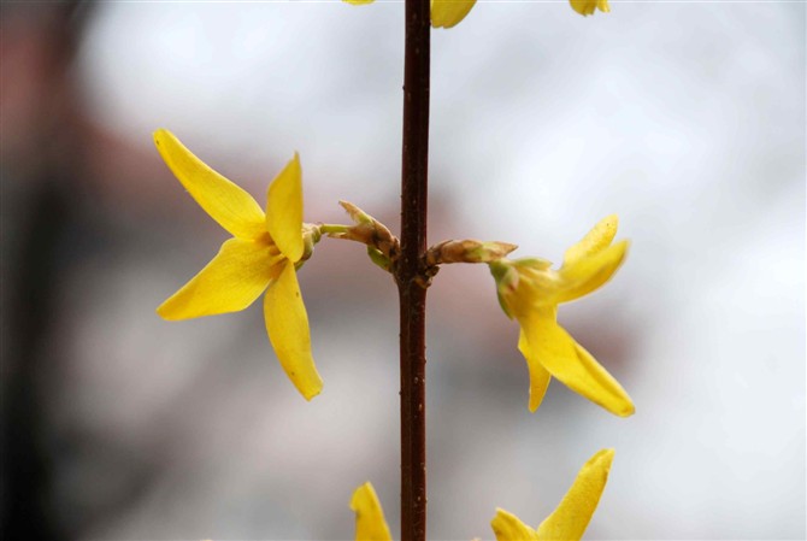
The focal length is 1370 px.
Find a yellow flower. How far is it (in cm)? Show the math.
Location: (248, 258)
Edges: (166, 130), (308, 398)
Size in pixels = √((308 - 166)² + (398 - 130)²) = 303 px
Actual size ≈ 3.4 cm
Distance from the camera = focal length × actual size / size in pixels = 1370 × 3.4 / 303 = 15.4 cm
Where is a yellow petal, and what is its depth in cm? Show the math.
Location: (292, 331)
Edges: (283, 265), (307, 399)
Size in pixels = √((307 - 283)² + (399 - 265)²) = 136 px
Actual size ≈ 1.5 cm
Distance from the camera = focal length × actual size / size in pixels = 1370 × 1.5 / 136 = 15.1 cm
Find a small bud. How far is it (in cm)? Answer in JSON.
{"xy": [467, 252], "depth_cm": 14.8}
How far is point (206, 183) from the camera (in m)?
0.156
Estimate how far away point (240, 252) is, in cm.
15.8
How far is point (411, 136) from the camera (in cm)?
14.1
